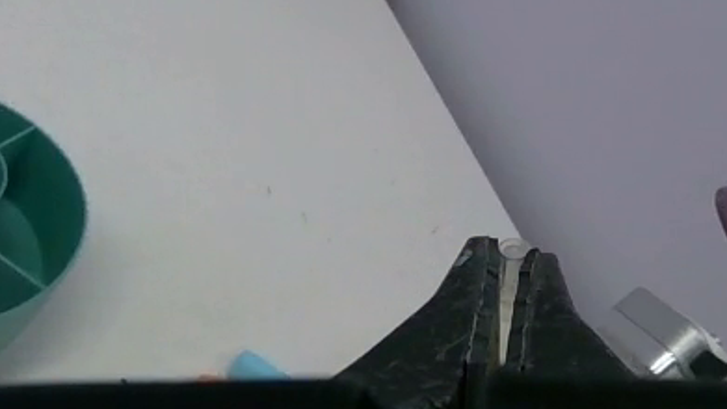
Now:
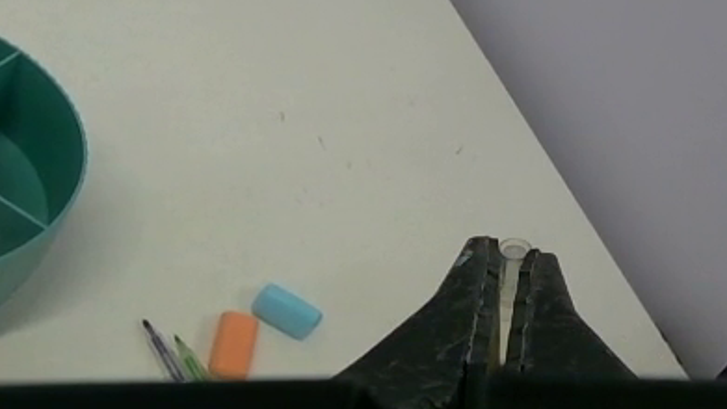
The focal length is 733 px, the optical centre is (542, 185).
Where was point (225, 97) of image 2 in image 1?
[217, 171]
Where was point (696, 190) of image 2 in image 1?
[661, 275]
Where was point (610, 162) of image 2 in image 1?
[581, 245]
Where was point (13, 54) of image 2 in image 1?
[29, 128]
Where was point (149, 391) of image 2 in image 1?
on the gripper
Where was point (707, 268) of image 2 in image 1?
hidden
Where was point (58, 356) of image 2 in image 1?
out of view
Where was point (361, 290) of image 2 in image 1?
[333, 360]
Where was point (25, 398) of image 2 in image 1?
on the gripper
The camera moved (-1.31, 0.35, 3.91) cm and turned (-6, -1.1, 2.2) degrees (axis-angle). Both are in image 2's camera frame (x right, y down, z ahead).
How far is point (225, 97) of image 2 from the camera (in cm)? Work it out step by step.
In image 1: (217, 171)
Lens distortion: small
Without the rotation = (217, 171) rotated by (6, 1.1, -2.2) degrees = (230, 106)
Disparity in y = 106 − 97 = 9 px, too small to triangulate
Estimated depth ≈ 55.9 cm
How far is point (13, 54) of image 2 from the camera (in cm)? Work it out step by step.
In image 1: (29, 128)
Lens distortion: too large to triangulate
Estimated depth ≈ 36.5 cm
